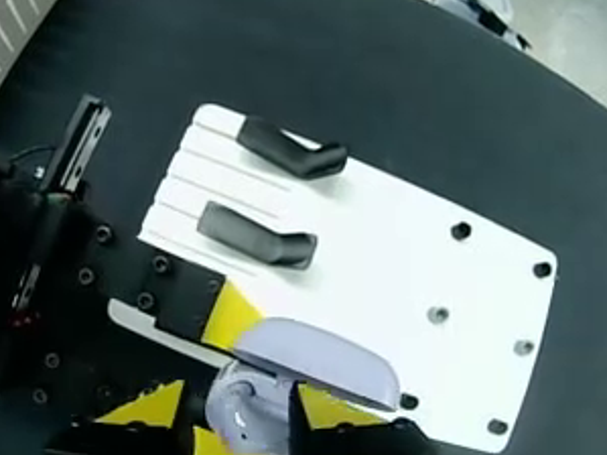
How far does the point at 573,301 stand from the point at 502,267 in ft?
0.296

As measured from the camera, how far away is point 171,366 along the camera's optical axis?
25.0cm

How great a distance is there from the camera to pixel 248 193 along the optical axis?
0.275 meters

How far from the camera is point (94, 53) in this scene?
0.289 meters

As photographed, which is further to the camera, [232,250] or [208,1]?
[208,1]

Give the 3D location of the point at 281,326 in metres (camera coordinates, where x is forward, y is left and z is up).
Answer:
(0.111, 0.006, -0.026)

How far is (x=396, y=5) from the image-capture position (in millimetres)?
343

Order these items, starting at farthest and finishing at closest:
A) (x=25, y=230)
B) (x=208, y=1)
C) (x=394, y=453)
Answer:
(x=208, y=1)
(x=25, y=230)
(x=394, y=453)

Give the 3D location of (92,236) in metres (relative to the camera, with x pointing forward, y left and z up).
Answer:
(0.119, 0.064, -0.003)

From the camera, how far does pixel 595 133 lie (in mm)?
353

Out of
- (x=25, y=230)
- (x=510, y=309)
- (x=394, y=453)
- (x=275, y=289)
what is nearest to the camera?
(x=394, y=453)

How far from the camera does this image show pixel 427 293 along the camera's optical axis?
279 millimetres

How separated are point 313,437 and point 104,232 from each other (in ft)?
0.274

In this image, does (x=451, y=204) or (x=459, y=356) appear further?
(x=451, y=204)

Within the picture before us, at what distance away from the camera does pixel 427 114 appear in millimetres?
319

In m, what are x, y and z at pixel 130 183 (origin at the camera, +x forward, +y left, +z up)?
(0.272, 0.116, 0.030)

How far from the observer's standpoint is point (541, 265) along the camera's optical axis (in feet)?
0.959

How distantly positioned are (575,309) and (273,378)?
309mm

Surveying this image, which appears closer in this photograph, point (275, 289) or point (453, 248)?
point (275, 289)

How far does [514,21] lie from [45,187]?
1760 mm

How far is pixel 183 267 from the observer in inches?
4.70

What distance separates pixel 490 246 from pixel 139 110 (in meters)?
0.273

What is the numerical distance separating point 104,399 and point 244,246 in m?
0.139
